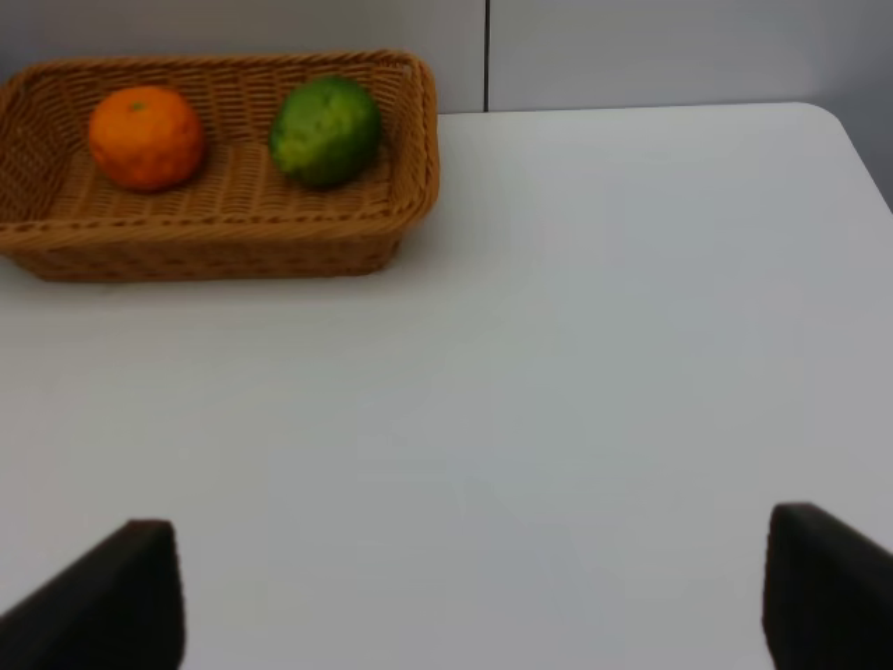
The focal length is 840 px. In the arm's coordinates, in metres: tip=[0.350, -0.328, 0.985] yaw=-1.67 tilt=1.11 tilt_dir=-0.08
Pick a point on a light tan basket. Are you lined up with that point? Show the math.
Light tan basket: at (211, 231)
Going straight down, the gripper lands: below the image
Offset right in the image ≈ -0.144 m
Offset up in the image ≈ 0.307 m
Image right, in the arm's axes = (cos(yaw), sin(yaw)) = (cos(-1.67), sin(-1.67)) = (-0.099, -0.995)
Image up, in the arm's axes = (-sin(yaw), cos(yaw)) = (0.995, -0.099)
Move = offset right · image right + offset up · image up = -0.144 · (-0.099, -0.995) + 0.307 · (0.995, -0.099) = (0.320, 0.113) m
Target = tip + move = (0.350, -0.328) + (0.320, 0.113) = (0.670, -0.215) m
Distance to move = √(0.320² + 0.113²) = 0.339 m
Lined up (within 0.02 m)? 0.339 ≥ 0.02, so no
